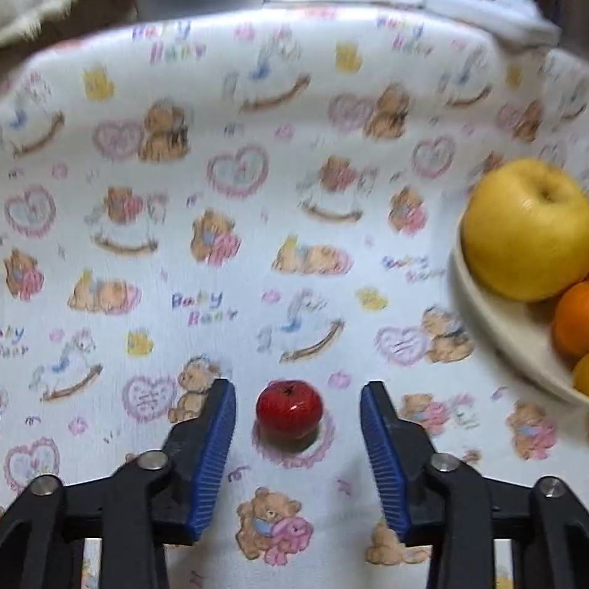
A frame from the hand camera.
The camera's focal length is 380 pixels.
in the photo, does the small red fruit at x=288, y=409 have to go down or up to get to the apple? up
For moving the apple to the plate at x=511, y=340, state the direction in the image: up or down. down
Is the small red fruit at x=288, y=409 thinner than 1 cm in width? no
